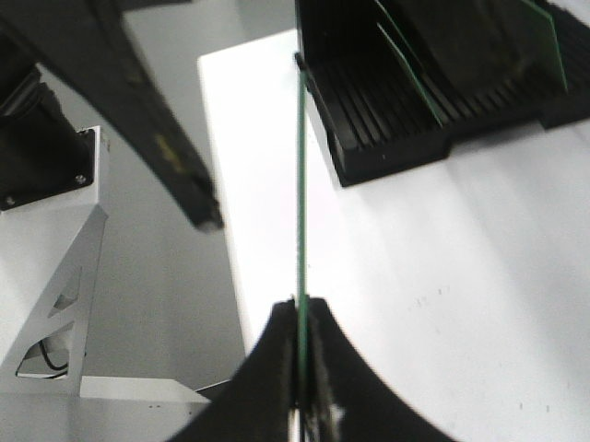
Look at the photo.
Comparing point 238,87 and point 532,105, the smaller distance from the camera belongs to point 532,105.
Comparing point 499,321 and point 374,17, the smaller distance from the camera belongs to point 499,321.
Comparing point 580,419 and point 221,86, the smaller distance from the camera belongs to point 580,419.
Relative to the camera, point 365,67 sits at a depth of 446 millimetres.
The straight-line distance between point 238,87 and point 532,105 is 288 millimetres.
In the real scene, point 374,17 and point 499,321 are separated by 309 millimetres, point to point.
